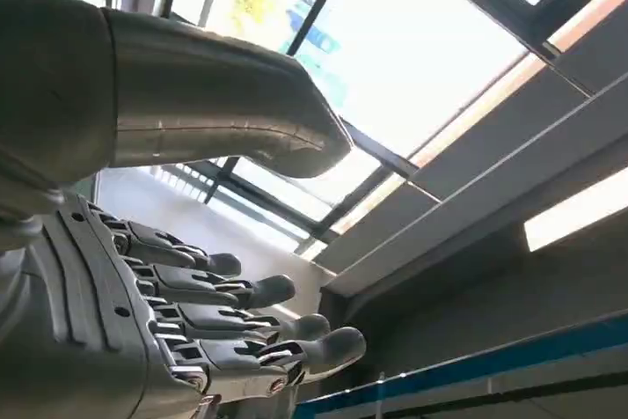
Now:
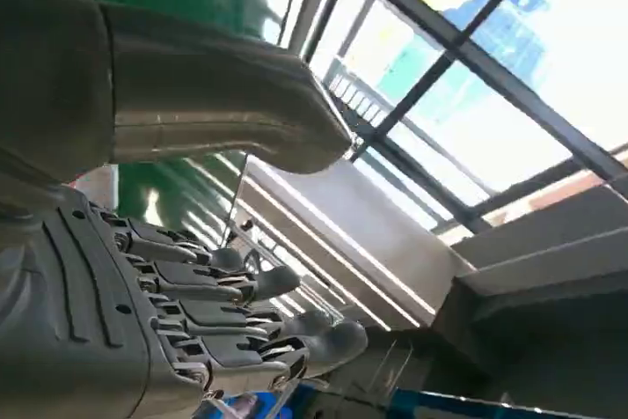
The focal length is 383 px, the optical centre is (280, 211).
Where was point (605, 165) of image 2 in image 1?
[404, 168]
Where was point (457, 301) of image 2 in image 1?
[331, 306]
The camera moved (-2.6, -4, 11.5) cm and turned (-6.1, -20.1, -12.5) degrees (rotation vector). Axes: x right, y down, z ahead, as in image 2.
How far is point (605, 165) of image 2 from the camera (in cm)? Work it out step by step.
In image 1: (404, 168)
Lens distortion: small
Without the rotation = (404, 168) rotated by (6.1, 20.1, 12.5) degrees = (596, 164)
Parallax in x = 596 - 605 = -9 px, too small to triangulate
Estimated depth ≈ 349.1 cm
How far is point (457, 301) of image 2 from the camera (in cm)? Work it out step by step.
In image 1: (331, 306)
Lens distortion: small
Without the rotation = (331, 306) rotated by (6.1, 20.1, 12.5) degrees = (456, 296)
Parallax in y = 296 - 301 = -5 px, too small to triangulate
Estimated depth ≈ 547.0 cm
